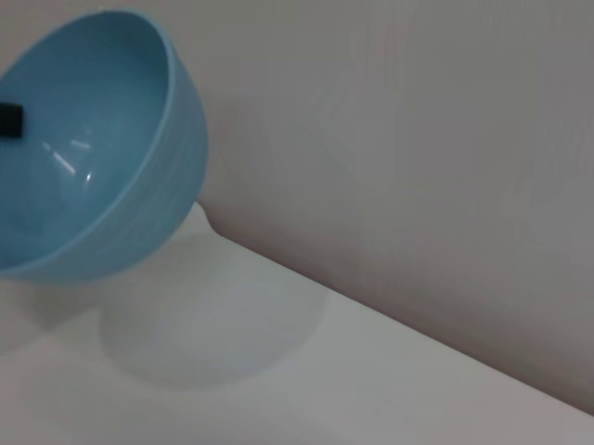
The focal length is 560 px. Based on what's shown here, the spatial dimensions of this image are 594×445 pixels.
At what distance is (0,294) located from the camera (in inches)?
16.92

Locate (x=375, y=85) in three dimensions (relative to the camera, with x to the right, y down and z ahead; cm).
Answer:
(4.3, -8.2, 33.3)

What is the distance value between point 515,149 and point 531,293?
0.331 feet

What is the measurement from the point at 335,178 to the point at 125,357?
0.188 m

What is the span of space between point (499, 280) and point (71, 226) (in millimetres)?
263

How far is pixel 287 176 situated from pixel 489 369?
0.196 meters

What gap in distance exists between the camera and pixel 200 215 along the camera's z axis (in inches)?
19.88

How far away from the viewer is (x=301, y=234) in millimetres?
457

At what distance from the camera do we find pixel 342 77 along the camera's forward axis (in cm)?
34.4

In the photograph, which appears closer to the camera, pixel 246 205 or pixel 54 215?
pixel 54 215

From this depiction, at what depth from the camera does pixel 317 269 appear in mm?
470

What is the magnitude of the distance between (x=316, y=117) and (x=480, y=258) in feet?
0.463

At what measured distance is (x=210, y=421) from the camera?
34.1cm

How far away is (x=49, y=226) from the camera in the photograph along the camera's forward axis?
1.058 feet

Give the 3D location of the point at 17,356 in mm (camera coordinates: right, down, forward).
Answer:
(-193, 90, 383)

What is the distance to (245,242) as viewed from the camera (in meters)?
0.511

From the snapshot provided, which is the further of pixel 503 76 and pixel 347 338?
pixel 347 338

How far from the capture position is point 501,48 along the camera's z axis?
10.85 inches

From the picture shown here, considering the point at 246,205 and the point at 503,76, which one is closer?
the point at 503,76

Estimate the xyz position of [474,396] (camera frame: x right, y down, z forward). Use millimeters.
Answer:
(106, 107, 352)

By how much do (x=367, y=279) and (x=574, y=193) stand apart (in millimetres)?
181
